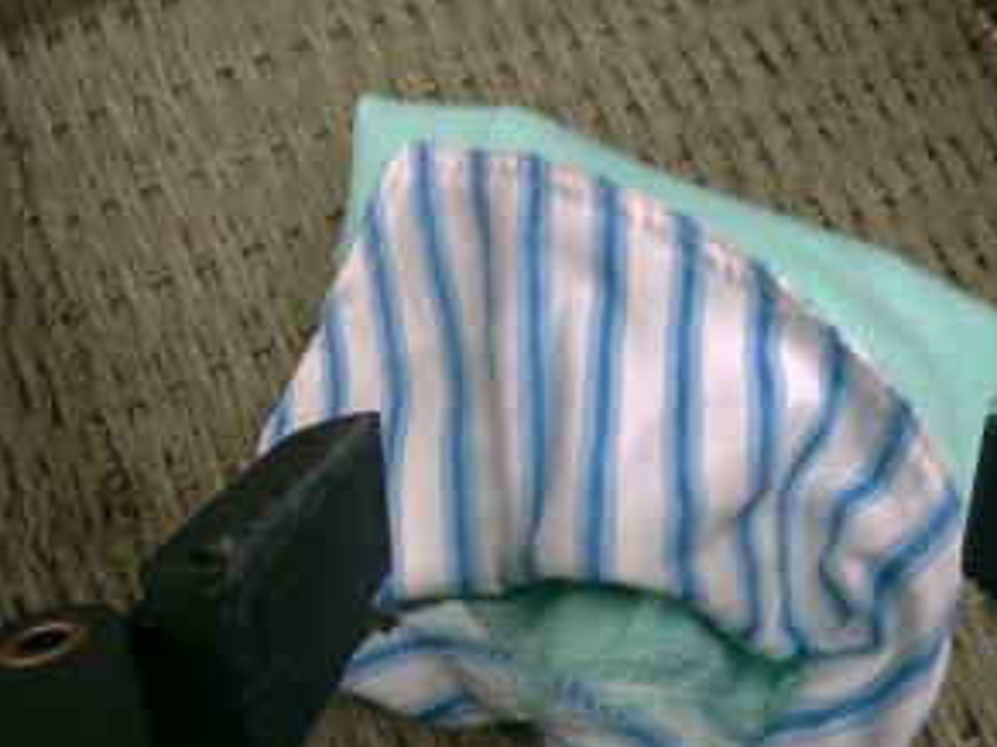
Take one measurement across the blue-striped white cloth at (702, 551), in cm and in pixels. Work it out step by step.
Real size ~ 13.3 cm
Edges: (364, 230), (906, 744)
Apparent size = sqrt((906 - 364)**2 + (744 - 230)**2) = 747 px
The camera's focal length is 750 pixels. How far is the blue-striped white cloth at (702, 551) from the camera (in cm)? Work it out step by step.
Depth = focal length * real size / apparent size = 750 * 13.3 / 747 = 13.4 cm
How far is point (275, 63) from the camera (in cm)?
19.6
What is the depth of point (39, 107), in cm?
18.9
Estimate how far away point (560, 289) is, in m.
0.13
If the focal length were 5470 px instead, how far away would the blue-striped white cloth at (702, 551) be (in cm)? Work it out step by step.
Depth = focal length * real size / apparent size = 5470 * 13.3 / 747 = 97.4 cm
